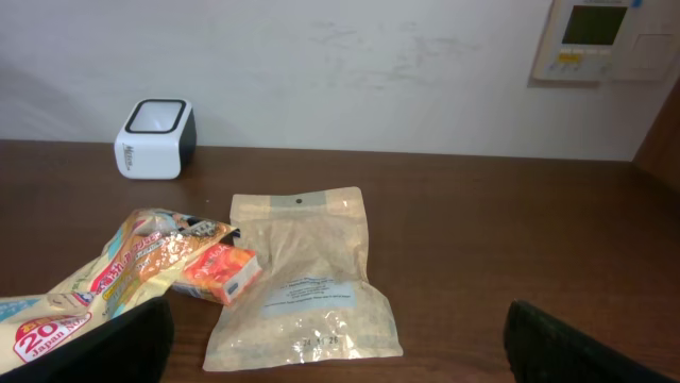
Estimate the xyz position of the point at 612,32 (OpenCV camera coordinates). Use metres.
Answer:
(0.441, -0.252, 0.546)

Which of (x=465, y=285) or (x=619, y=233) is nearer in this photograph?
(x=465, y=285)

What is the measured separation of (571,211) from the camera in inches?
18.65

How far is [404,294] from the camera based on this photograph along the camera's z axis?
1.077 feet

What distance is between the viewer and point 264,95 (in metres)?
0.59

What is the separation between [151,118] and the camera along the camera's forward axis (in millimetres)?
522

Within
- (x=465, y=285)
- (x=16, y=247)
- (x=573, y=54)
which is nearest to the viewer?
(x=465, y=285)

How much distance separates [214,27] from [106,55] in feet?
0.62

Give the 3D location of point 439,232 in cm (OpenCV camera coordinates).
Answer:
(12.4, 5.1, 41.8)

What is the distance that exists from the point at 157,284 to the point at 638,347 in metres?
0.40

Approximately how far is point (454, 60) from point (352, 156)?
231 mm

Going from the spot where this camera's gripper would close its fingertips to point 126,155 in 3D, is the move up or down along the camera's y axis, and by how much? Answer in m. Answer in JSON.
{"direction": "up", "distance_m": 0.084}

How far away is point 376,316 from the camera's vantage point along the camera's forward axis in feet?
0.91

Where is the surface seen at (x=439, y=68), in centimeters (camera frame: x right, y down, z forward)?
(17.0, -20.2, 57.2)

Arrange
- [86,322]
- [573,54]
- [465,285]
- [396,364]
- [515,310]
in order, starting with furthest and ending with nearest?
[573,54], [465,285], [396,364], [86,322], [515,310]

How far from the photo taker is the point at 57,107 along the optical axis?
23.62 inches

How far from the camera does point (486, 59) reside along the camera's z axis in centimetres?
56.5

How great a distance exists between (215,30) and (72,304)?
17.50 inches

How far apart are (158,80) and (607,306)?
0.68 m

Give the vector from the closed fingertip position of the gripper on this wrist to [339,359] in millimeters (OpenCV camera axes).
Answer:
(2, 96, 171)

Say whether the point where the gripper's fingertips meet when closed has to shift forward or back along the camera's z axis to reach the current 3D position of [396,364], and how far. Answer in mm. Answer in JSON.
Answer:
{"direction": "forward", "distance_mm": 170}

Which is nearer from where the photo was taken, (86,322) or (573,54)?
(86,322)

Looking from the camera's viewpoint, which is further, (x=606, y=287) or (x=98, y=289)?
(x=606, y=287)

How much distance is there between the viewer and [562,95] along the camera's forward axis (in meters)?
0.60

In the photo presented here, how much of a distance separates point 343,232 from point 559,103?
1.608 ft

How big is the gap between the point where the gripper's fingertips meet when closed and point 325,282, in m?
0.20

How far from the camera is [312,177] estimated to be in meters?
0.54
